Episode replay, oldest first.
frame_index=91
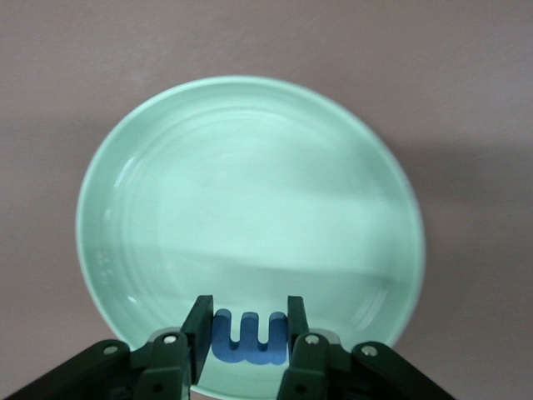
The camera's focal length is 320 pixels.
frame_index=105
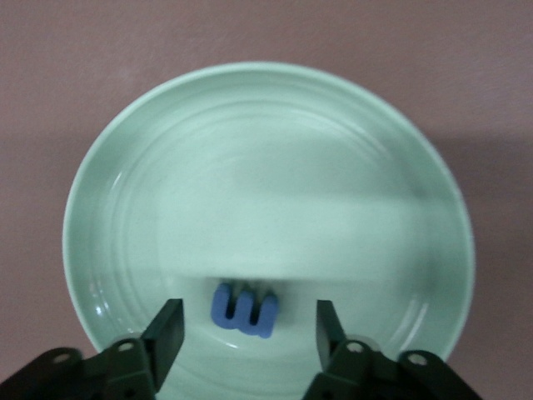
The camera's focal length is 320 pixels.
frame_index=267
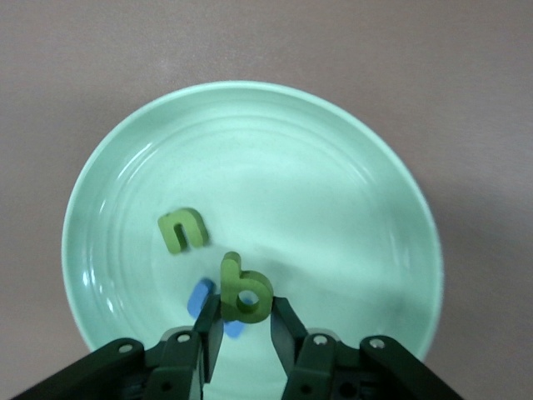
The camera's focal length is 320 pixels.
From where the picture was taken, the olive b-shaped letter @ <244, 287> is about 144 mm away.
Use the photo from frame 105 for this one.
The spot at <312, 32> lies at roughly 152 mm from the camera.
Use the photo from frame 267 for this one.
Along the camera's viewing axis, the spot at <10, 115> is 197 mm out.
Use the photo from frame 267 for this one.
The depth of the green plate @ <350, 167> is 166 mm.
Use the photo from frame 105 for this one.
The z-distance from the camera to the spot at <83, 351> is 213 mm.
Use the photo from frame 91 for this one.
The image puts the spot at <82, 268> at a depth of 197 mm.
